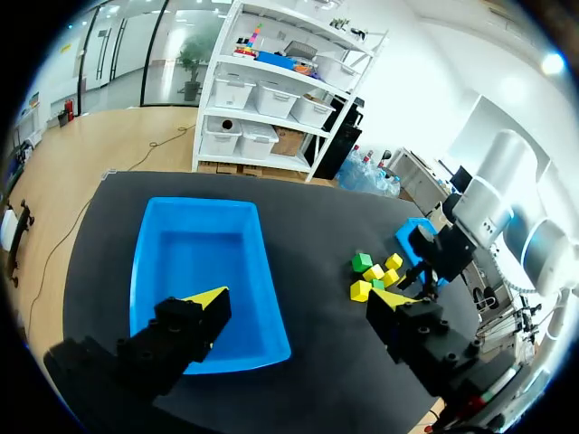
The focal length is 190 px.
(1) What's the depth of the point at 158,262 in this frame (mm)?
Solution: 227 millimeters
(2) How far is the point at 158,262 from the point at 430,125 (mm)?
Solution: 3580 millimeters
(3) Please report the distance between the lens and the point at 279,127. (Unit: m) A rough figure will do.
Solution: 1.51 meters
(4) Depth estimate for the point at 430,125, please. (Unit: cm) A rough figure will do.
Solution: 230 centimeters
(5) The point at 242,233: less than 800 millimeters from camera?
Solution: yes
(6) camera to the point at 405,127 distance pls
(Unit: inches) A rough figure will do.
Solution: 90 inches
